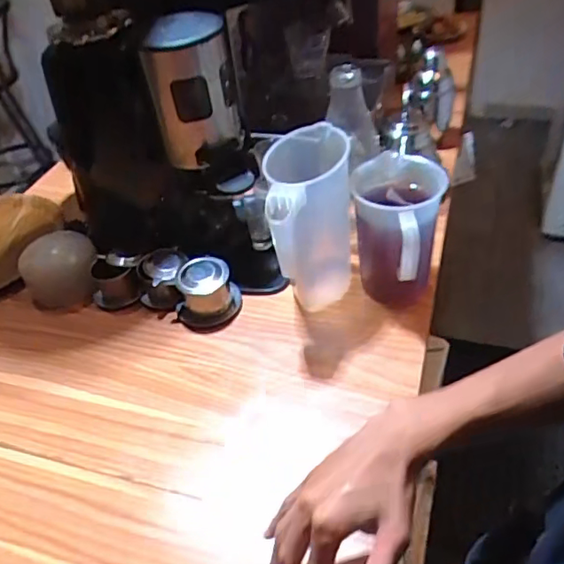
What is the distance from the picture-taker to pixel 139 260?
79.3 centimetres

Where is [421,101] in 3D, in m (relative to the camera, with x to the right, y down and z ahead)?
(0.258, -0.333, 1.015)

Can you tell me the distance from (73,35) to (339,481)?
0.604 meters

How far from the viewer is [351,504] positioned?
1.374 feet

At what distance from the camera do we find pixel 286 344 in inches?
28.78

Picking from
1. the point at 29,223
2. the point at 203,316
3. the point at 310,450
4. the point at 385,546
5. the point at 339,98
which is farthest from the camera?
the point at 29,223

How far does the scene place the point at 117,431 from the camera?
2.126 ft

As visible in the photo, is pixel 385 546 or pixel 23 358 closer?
pixel 385 546

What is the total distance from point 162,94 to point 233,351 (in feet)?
1.106

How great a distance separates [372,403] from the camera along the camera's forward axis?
64.7 cm

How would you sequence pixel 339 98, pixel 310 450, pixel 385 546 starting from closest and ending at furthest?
pixel 385 546
pixel 310 450
pixel 339 98

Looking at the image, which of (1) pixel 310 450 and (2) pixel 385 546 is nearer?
(2) pixel 385 546

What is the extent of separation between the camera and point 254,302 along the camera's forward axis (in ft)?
2.596

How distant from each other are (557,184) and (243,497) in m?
2.060

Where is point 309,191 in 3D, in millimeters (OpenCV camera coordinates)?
(31, -103, 629)

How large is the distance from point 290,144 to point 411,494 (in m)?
0.463

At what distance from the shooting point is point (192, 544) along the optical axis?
1.762 feet

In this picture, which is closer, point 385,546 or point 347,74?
point 385,546

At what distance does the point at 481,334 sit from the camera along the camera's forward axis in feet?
7.060

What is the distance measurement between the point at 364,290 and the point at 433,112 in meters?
0.428

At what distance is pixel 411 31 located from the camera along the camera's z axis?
59.86 inches

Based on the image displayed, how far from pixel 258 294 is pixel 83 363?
0.841 feet

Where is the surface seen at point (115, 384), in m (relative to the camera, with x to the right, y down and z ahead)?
(-0.212, 0.131, 0.702)
